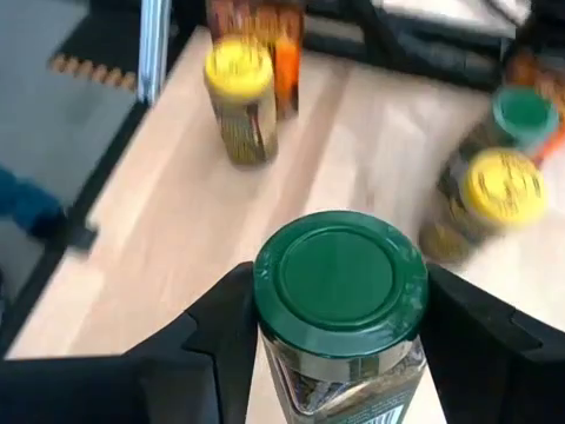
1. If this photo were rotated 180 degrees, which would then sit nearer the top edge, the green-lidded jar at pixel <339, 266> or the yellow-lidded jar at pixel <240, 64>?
The green-lidded jar
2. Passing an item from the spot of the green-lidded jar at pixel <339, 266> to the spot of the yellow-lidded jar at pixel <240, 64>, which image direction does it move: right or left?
Left
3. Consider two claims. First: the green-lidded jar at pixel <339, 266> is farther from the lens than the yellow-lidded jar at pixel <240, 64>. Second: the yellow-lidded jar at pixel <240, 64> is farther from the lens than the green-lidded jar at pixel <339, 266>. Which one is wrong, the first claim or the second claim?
The first claim
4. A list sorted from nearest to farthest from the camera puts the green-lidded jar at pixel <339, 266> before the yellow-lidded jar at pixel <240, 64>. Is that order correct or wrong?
Correct
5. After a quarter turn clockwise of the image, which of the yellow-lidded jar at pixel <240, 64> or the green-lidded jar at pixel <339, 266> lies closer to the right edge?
The yellow-lidded jar
